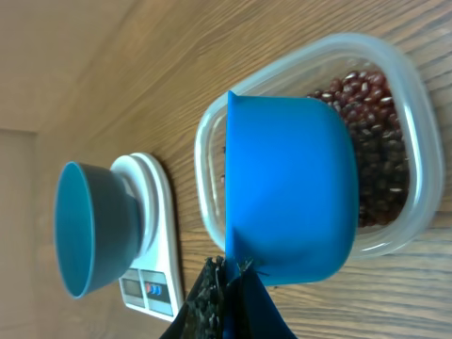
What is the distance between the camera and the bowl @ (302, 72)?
178 millimetres.

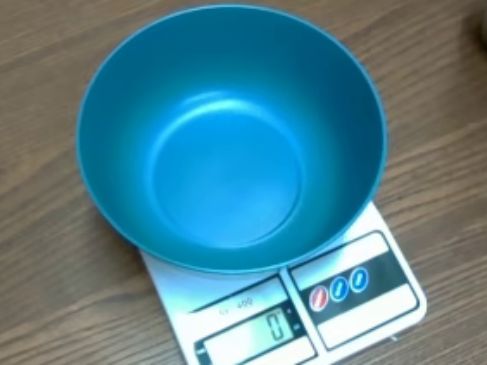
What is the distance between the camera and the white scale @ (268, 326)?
343 millimetres.

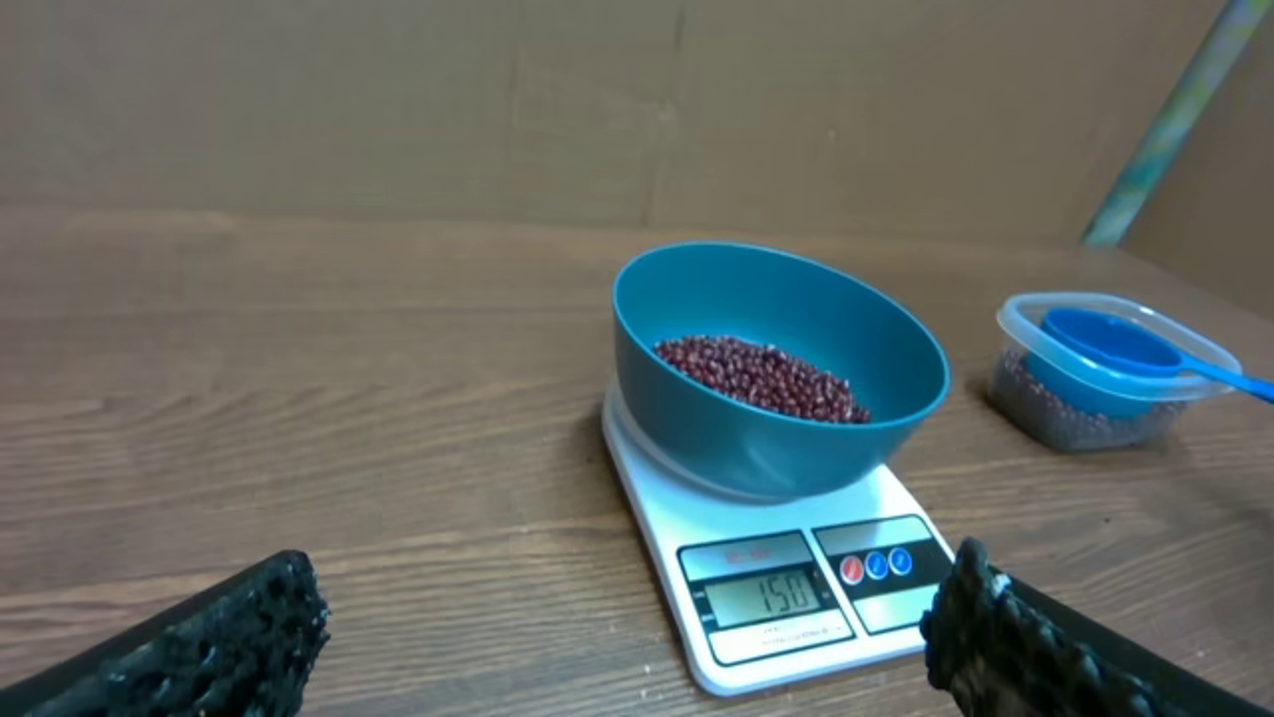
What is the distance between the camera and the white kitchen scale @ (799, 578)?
298 millimetres.

